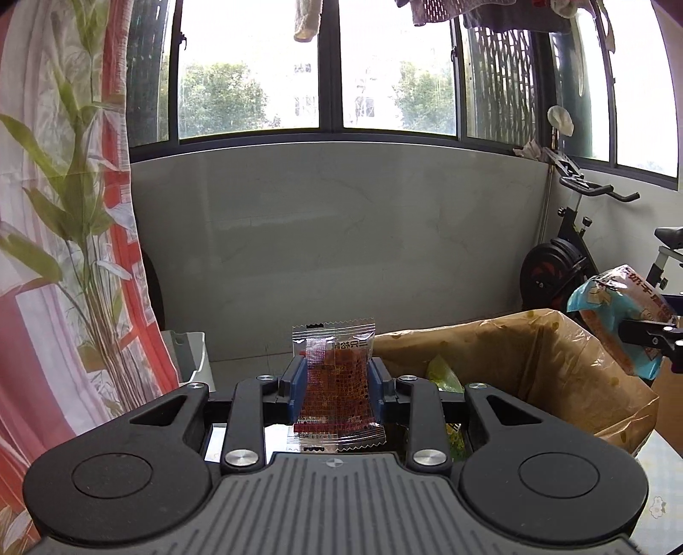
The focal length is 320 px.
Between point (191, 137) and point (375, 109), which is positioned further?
point (375, 109)

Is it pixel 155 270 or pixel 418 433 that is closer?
pixel 418 433

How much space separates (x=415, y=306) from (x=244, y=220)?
0.97m

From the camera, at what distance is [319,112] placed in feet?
4.37

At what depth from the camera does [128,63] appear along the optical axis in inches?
39.72

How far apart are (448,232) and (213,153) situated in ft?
3.87

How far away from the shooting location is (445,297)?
1704mm

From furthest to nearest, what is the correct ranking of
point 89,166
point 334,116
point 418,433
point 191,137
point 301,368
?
1. point 334,116
2. point 191,137
3. point 89,166
4. point 301,368
5. point 418,433

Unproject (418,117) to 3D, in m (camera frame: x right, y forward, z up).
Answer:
(0.433, 1.457, 0.889)

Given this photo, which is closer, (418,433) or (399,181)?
(418,433)

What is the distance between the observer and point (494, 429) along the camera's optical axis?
0.07 m

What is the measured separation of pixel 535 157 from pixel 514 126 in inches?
10.68

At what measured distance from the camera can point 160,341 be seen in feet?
2.22

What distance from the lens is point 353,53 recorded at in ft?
4.12

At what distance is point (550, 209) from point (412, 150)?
1026 mm

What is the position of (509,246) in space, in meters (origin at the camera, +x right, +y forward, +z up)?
(1.036, 1.706, 0.253)

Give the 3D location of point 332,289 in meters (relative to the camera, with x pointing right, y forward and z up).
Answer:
(-0.013, 1.504, -0.003)

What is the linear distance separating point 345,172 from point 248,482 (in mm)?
1380

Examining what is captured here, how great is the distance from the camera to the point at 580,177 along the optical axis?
1202 millimetres

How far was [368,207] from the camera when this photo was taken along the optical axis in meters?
1.41

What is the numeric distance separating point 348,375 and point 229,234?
4.134 feet

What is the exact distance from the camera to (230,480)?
5.3 centimetres

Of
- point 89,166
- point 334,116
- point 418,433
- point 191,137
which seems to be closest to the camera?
point 418,433
